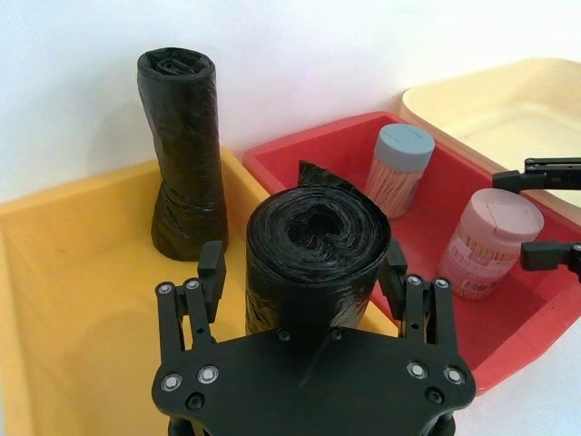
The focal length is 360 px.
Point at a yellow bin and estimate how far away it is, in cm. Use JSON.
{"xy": [54, 300], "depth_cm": 26.2}
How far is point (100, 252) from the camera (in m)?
0.30
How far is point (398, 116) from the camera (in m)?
0.43
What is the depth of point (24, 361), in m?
0.17
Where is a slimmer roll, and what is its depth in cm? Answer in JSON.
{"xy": [182, 154], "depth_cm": 23.6}
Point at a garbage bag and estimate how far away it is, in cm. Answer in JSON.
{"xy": [319, 227], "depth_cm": 13.8}
